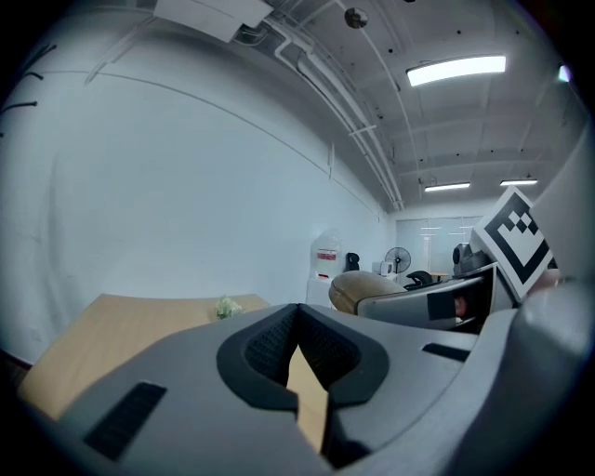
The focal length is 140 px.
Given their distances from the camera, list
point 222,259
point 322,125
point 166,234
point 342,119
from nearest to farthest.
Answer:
point 166,234 < point 222,259 < point 342,119 < point 322,125

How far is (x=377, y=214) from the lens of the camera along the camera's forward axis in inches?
150.19

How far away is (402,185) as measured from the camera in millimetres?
4636

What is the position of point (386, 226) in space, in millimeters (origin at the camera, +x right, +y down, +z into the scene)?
(3122, -362, 4608)

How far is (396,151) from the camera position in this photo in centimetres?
313.5

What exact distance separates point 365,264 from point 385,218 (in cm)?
253.4

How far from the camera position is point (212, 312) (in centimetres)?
66.4

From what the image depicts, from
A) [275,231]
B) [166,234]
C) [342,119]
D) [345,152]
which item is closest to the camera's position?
[166,234]

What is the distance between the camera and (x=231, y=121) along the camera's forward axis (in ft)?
3.179

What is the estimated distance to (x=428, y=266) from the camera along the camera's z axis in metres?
3.752

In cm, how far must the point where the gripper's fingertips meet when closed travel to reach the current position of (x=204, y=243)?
100.2

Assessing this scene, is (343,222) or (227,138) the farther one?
(343,222)

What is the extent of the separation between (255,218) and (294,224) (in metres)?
0.448

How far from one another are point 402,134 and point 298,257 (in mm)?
3856

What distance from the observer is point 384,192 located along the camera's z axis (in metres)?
4.577

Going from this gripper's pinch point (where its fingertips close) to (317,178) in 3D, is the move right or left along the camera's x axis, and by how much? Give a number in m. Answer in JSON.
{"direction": "right", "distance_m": 0.235}

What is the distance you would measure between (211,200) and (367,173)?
3721 mm

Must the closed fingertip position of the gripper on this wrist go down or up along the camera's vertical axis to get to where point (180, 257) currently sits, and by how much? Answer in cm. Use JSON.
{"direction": "down", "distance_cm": 8.0}

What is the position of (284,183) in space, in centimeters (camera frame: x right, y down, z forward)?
(-15.2, -53.6, 137.9)

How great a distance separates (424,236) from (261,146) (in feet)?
18.138

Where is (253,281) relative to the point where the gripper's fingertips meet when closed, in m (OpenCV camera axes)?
(-0.388, 0.320, 1.011)

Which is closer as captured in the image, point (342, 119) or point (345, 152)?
point (342, 119)

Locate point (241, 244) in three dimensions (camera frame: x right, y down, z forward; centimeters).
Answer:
(-45.2, 6.7, 106.2)

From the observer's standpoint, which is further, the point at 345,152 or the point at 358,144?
the point at 345,152

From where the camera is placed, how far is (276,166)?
1314mm

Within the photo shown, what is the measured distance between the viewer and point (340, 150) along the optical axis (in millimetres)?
2327

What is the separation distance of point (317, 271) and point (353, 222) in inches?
55.31
